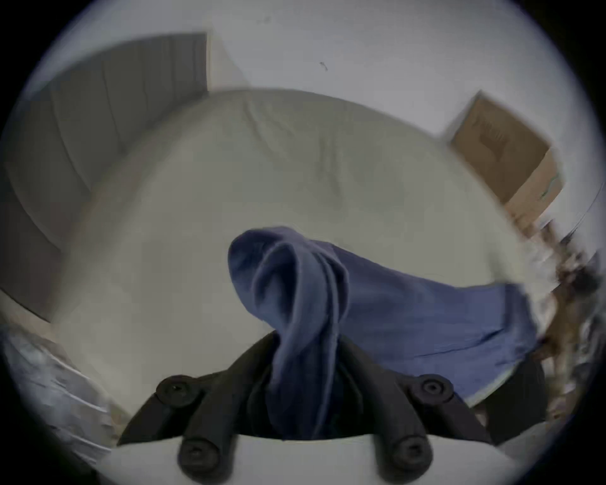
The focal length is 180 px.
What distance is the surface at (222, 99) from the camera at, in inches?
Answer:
26.7
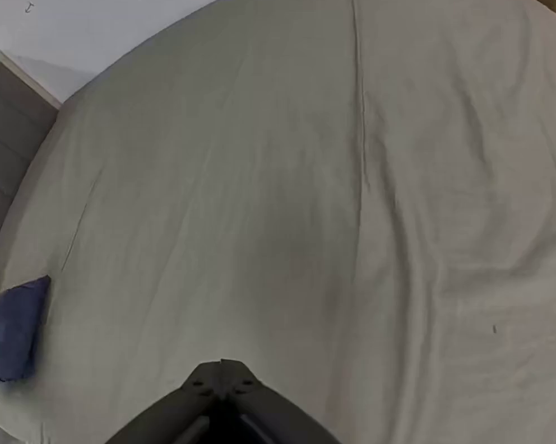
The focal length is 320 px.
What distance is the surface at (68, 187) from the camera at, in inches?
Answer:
23.8
